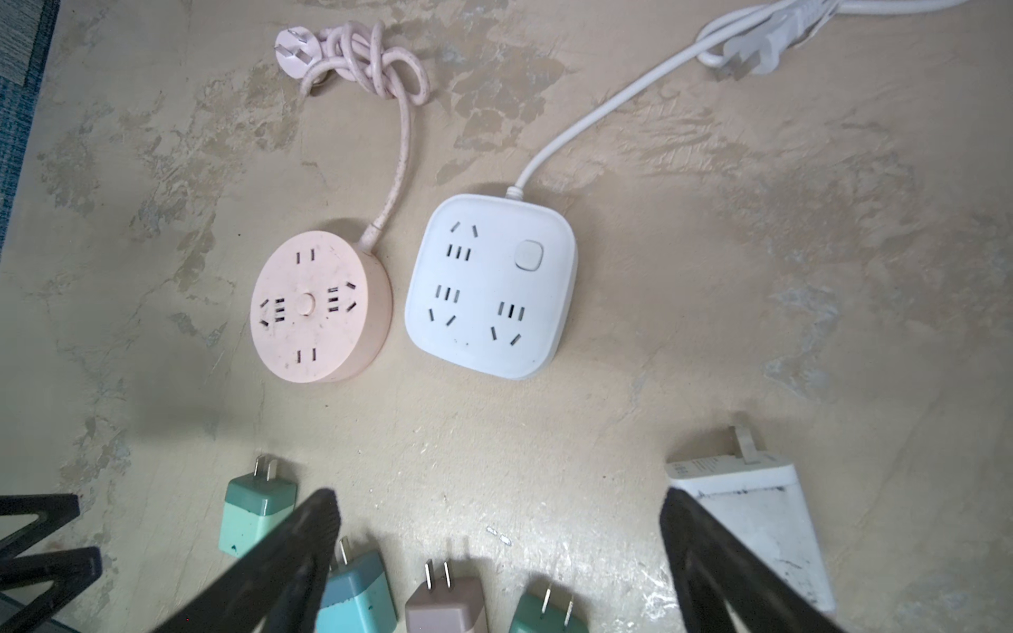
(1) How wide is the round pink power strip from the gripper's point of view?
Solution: About 10.5 centimeters
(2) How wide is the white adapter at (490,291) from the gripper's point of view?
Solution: About 9.9 centimeters
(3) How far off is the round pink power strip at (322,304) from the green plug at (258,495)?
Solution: About 13.0 centimeters
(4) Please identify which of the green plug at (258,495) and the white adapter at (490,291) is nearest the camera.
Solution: The white adapter
